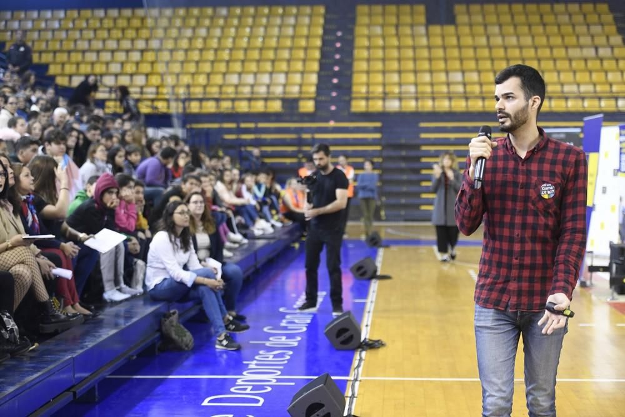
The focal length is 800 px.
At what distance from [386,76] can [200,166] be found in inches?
320

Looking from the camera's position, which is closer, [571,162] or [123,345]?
[571,162]

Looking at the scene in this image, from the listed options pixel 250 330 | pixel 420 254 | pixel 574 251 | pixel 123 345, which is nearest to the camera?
pixel 574 251

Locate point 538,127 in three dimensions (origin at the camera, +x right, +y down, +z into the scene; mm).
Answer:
(799, -287, 2824)

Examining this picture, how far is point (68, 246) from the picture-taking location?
5.53 m

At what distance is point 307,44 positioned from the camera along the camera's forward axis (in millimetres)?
20656

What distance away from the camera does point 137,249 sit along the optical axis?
695cm

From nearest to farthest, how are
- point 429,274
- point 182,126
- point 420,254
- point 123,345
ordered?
point 123,345, point 429,274, point 420,254, point 182,126

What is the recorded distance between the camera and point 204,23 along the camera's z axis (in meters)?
21.1

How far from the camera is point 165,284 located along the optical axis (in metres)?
6.25

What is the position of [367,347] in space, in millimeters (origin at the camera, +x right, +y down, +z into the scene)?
(429, 1088, 6266)

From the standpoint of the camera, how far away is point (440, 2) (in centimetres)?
2125

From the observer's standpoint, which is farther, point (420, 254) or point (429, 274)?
point (420, 254)

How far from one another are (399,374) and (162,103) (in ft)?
48.0

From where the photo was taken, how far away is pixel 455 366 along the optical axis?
5.73m

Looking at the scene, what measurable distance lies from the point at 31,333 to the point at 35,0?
11616 millimetres

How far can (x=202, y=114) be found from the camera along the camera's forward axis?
61.2 ft

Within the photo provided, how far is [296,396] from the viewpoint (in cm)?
443

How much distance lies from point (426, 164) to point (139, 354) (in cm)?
1305

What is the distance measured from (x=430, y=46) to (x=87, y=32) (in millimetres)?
8833

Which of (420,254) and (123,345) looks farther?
(420,254)

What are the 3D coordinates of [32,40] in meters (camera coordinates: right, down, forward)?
(-6.90, -4.14, 19.67)

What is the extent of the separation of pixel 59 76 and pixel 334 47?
6.92 meters
